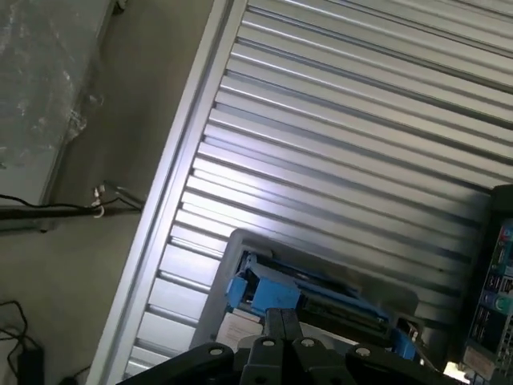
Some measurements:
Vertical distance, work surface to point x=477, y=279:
1.7 centimeters.
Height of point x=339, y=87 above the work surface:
0.0 centimeters.
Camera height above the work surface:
35.1 centimeters.
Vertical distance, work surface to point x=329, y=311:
15.6 centimeters.
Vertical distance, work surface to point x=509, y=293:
5.1 centimeters.
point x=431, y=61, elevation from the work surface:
0.0 centimeters.
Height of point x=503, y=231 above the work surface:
2.6 centimeters.
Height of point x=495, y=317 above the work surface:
4.4 centimeters.
